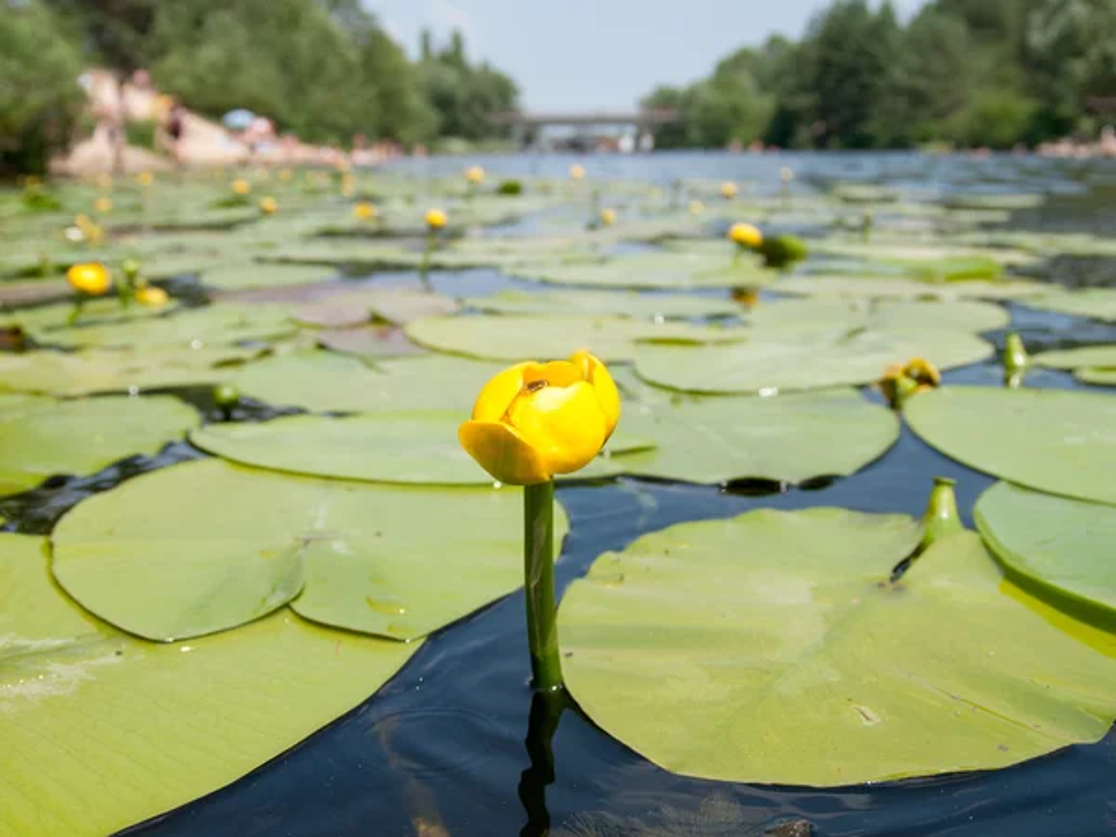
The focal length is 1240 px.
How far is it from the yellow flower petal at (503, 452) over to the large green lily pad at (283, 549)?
19.5 cm
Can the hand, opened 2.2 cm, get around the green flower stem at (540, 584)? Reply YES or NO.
YES
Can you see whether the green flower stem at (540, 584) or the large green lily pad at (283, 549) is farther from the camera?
the large green lily pad
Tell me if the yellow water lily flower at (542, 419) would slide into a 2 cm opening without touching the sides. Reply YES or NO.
NO
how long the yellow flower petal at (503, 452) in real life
3.1 cm
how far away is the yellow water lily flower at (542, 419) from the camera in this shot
37.1 cm
